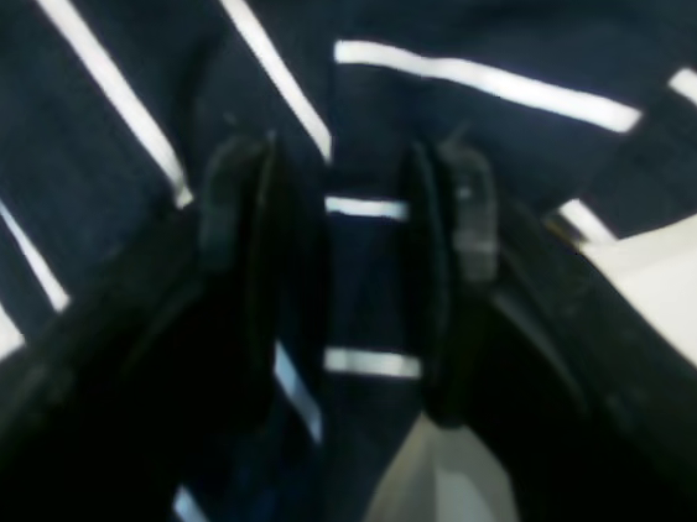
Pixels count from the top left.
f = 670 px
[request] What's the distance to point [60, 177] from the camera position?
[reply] 4.5 in
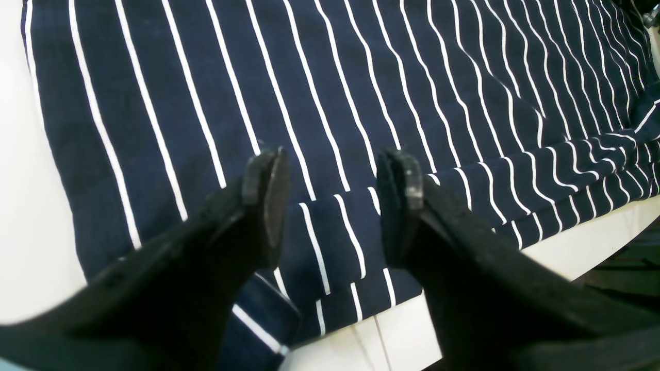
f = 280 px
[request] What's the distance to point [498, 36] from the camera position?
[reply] 10.4 in
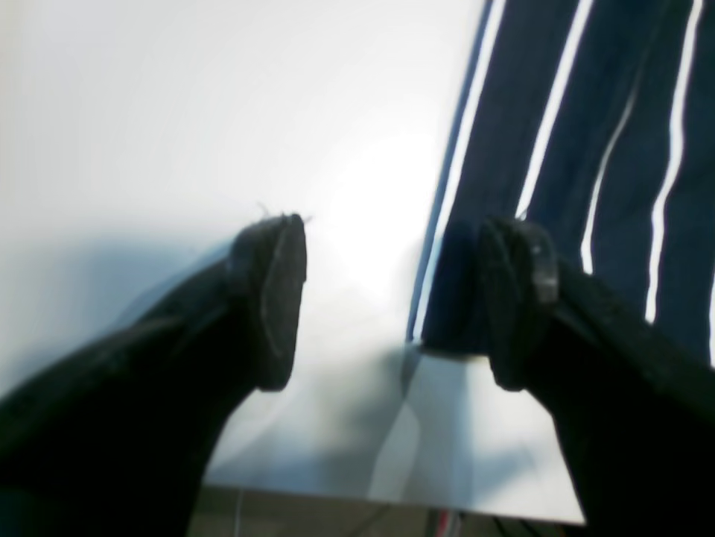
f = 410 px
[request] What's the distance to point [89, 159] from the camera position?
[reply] 4.8 in
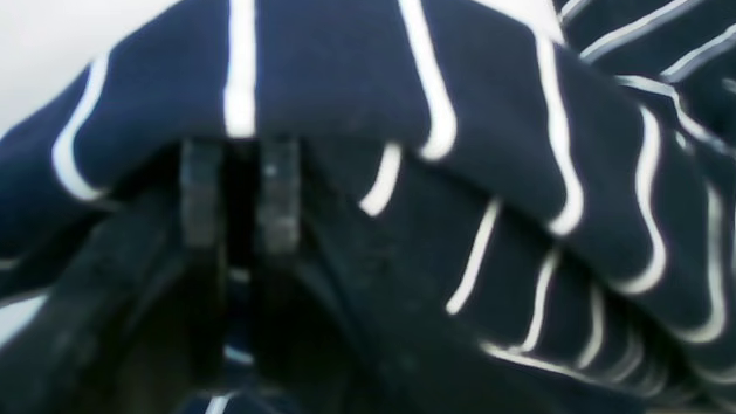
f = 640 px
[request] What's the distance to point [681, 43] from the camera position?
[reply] 13.0 in
